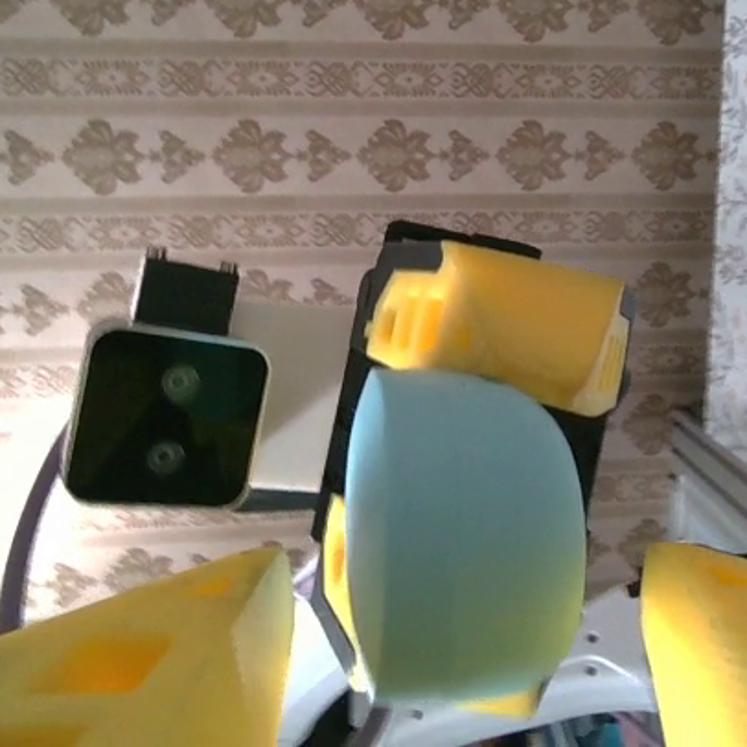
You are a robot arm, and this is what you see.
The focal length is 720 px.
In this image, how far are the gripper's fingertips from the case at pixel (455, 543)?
roughly 8 millimeters
